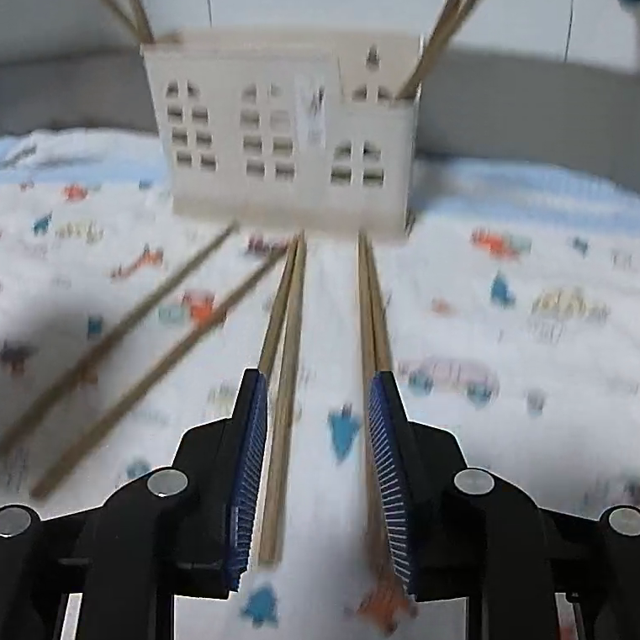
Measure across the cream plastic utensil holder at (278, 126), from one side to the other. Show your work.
Real size ≈ 14.9 cm
Opposite edges: (274, 225), (282, 29)
Size in pixels = √((282 - 274)² + (225 - 29)²) = 196 px
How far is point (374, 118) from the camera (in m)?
0.322
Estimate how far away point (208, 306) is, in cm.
33.0
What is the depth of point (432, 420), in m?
0.253
